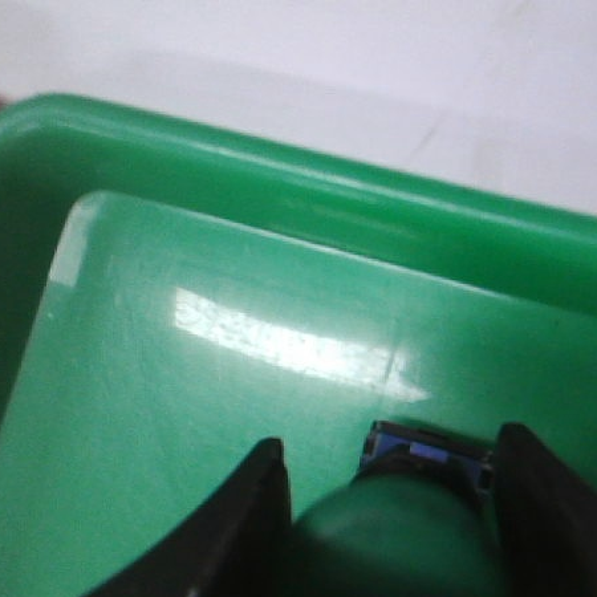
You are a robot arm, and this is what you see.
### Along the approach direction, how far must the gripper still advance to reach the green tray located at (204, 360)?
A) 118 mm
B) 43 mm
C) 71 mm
C

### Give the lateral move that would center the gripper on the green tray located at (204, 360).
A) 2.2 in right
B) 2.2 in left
B

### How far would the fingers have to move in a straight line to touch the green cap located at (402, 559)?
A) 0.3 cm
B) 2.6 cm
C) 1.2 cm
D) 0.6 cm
B

